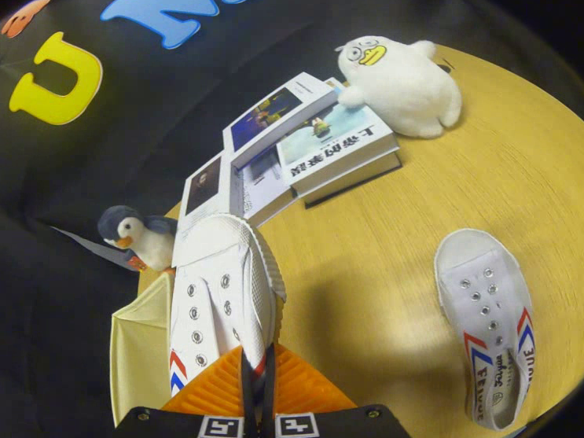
camera-to-pale yellow storage box at 137,347 distance: 11.9 inches.
the small penguin toy at 137,237 to the white plush duck at 399,83 dist: 22.7 inches.
the white plush duck at 399,83 z distance from camera: 10.9 inches.
